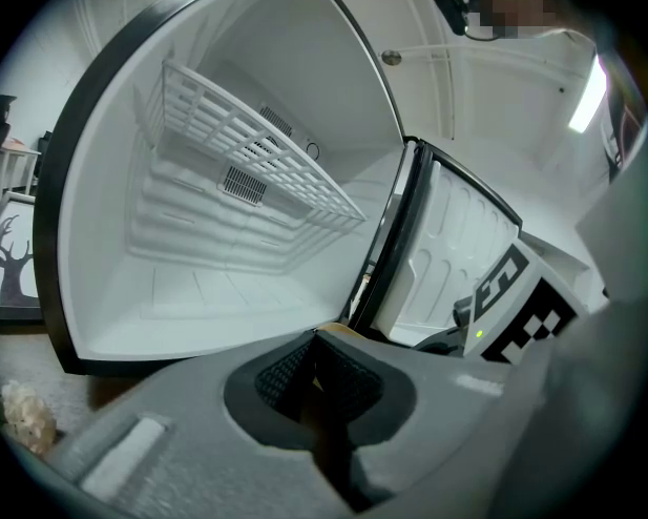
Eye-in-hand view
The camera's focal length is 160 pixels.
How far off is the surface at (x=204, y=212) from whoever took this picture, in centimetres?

Approximately 23.9 centimetres.

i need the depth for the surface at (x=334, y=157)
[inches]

Approximately 15.1 inches.

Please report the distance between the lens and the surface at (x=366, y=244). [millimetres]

Approximately 320 millimetres.

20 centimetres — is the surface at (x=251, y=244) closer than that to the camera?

No.

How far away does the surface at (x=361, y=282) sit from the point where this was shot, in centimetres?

Approximately 33.0 centimetres.

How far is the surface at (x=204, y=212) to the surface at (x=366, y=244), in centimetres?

Approximately 32.0 centimetres.

